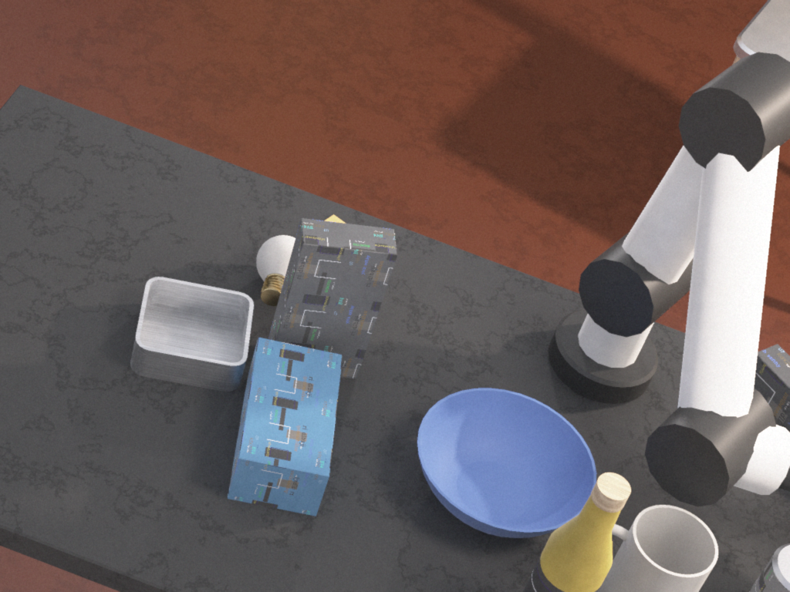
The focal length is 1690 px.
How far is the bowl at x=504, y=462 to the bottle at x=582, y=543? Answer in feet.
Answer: around 0.9 ft
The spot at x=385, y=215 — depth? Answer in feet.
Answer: around 10.5 ft
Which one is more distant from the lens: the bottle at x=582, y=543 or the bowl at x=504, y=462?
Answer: the bowl
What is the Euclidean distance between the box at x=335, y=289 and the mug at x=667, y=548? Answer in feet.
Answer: around 1.4 ft
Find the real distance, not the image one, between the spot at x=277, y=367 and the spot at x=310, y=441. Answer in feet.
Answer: around 0.3 ft
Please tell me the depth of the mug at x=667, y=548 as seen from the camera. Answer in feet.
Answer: around 5.4 ft
